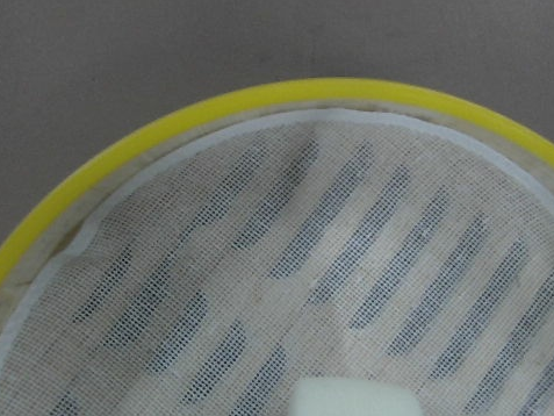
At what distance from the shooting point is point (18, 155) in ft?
0.680

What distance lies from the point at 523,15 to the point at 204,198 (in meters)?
0.148

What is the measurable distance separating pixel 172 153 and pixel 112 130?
0.055 meters

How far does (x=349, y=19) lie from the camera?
212 mm

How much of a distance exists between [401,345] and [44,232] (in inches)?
4.52

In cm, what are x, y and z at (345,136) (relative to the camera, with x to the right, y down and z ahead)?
(2.2, -2.3, 17.3)

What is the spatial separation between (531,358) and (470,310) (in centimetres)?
2.6

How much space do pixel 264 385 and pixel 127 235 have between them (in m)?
0.066

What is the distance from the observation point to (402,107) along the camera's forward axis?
0.154 meters

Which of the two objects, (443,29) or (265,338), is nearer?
(265,338)

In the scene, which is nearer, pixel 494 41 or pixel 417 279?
pixel 417 279

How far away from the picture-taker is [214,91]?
20.9 cm

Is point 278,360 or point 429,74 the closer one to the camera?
point 278,360

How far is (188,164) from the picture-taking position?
171mm

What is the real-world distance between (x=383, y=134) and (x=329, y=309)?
0.199 ft

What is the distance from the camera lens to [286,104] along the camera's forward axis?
0.151 metres

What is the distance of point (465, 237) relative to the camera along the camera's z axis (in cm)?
18.0

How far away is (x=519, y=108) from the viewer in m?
0.209

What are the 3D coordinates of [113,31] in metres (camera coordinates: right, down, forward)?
(-0.063, -0.068, 0.211)

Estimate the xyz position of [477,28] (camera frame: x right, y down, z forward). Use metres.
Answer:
(0.081, -0.072, 0.212)

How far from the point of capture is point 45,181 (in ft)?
0.677
